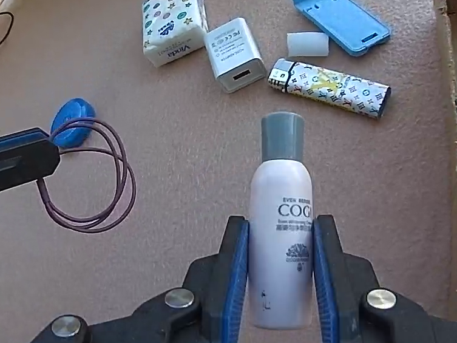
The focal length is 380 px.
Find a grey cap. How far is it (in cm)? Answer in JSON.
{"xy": [282, 129], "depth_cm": 12.3}
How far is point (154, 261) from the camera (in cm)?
22.8
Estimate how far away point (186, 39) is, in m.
0.288
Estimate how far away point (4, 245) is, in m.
0.281
